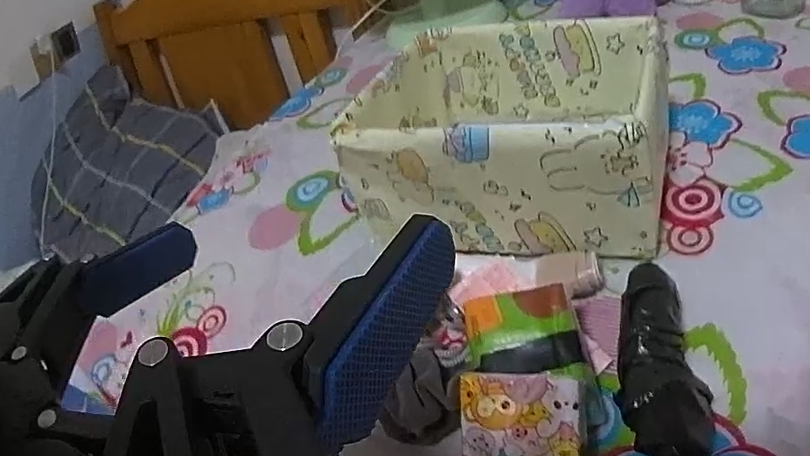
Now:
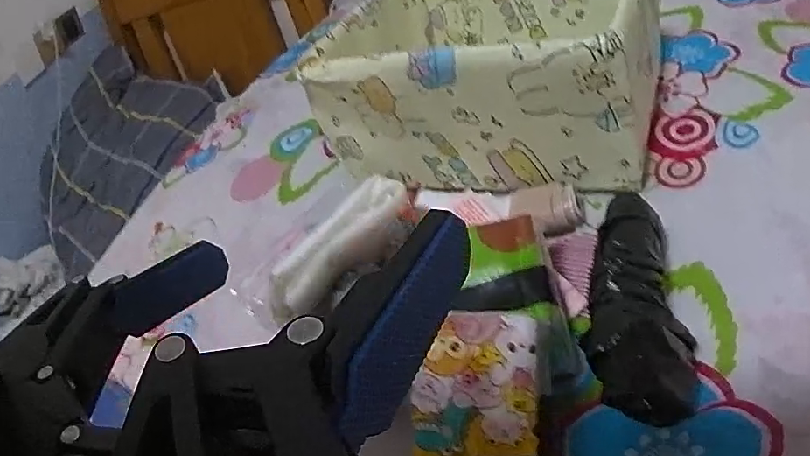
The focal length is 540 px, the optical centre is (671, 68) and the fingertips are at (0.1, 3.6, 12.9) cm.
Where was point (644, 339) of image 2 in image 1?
[677, 397]
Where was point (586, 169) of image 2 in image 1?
[607, 238]
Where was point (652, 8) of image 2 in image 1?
[664, 85]
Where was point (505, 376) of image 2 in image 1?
[551, 430]
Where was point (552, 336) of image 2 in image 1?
[587, 393]
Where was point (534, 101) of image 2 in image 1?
[563, 179]
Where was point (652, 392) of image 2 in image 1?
[680, 441]
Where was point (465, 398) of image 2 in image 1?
[515, 449]
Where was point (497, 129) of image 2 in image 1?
[525, 202]
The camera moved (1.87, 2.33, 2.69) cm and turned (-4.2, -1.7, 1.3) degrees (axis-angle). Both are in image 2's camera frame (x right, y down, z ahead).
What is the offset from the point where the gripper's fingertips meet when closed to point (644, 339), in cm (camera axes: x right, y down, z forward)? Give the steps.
Same point in image 1: (677, 397)
Lens distortion: too large to triangulate
Depth by eye ≈ 16.3 cm
Right of the camera ≈ -0.9 cm
Down from the camera ≈ 9.0 cm
From the fingertips = (right, down, depth) − fingertips = (-0.9, 9.0, 16.3) − (0.1, 3.6, 12.9) = (-1.0, 5.4, 3.4) cm
Between the fingers? no
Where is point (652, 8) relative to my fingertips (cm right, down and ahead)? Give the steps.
Same point in image 1: (664, 85)
Lens distortion: small
With the camera's turn undone = (664, 85) rotated by (4.2, 1.7, -1.3) degrees = (680, 45)
Parallax in y = 45 − 8 = 37 px
Pixels from centre = 45 − 68 = -23 px
Depth = (focal length × move down − pixels from centre × move ahead) / parallax = (540 × 2.33 − (-23) × 2.69) / 37 = (1258.2 − (-61.87)) / 37 = 1320.07 / 37 = 35.7 cm
Right of the camera = (x − centre x) × depth / focal length = (652 − 671) × 35.7 / 540 = -1.3 cm
Down from the camera = (y − centre y) × depth / focal length = (8 − 68) × 35.7 / 540 = -4.0 cm
From the fingertips = (right, down, depth) − fingertips = (-1.3, -4.0, 35.7) − (0.1, 3.6, 12.9) = (-1.4, -7.6, 22.8) cm
Between the fingers? no
